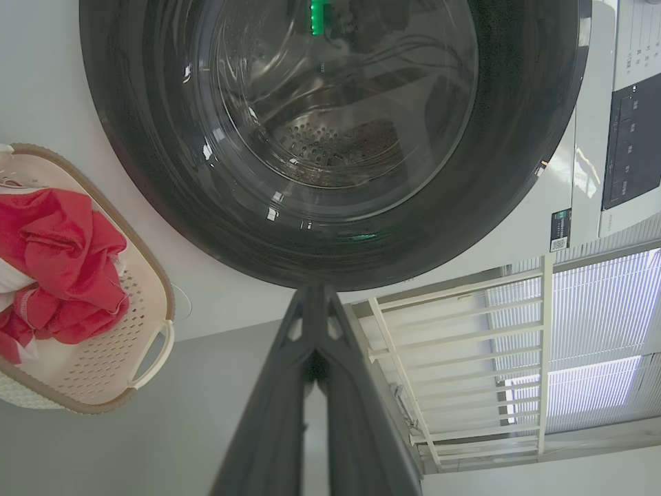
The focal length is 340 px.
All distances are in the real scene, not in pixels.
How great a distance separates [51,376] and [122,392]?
0.113 m

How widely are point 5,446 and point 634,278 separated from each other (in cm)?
253.2

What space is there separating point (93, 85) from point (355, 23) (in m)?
0.291

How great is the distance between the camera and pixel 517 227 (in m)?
0.468

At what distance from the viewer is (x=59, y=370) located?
432 mm

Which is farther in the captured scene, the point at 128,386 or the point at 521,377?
the point at 521,377

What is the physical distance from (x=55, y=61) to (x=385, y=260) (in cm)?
48.6

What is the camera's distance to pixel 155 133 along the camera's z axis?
381mm

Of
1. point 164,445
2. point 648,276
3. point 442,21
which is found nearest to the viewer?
point 442,21

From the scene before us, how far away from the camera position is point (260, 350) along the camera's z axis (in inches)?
41.73

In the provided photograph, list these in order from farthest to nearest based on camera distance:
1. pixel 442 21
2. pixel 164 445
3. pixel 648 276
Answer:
pixel 648 276 > pixel 164 445 > pixel 442 21

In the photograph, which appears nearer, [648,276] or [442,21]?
[442,21]

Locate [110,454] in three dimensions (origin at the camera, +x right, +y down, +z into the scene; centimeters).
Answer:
(-35.9, 33.8, 50.3)

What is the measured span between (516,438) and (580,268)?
1.516m

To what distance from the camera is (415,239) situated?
45.3 cm

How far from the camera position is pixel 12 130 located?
0.426 meters

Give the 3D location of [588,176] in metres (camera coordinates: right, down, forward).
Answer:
(0.322, -0.089, 0.428)

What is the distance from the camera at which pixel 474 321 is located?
194.3 cm

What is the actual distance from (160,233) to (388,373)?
196.4cm

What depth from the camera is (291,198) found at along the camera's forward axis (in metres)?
0.473

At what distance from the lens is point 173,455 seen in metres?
0.637

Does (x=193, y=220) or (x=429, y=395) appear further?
(x=429, y=395)

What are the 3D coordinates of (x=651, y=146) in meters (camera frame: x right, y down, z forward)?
(0.392, -0.125, 0.414)
